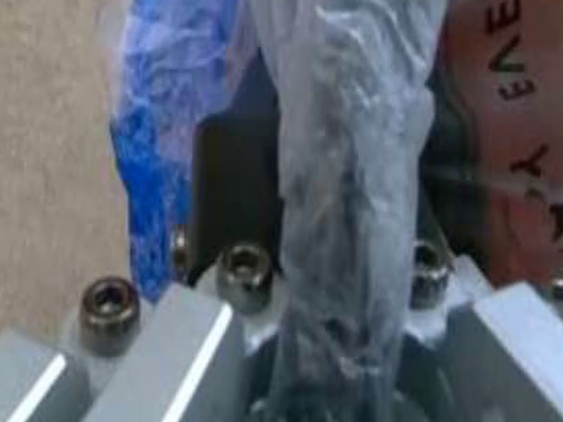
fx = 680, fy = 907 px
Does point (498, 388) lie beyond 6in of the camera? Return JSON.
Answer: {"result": false}
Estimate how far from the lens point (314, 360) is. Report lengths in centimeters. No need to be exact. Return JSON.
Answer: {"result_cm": 10}
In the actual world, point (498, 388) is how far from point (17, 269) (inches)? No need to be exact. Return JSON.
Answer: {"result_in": 14}
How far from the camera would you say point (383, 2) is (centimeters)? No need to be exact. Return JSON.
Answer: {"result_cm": 9}
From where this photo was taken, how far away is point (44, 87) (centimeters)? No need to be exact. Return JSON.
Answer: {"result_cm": 42}
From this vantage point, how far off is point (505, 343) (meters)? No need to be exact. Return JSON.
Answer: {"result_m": 0.08}
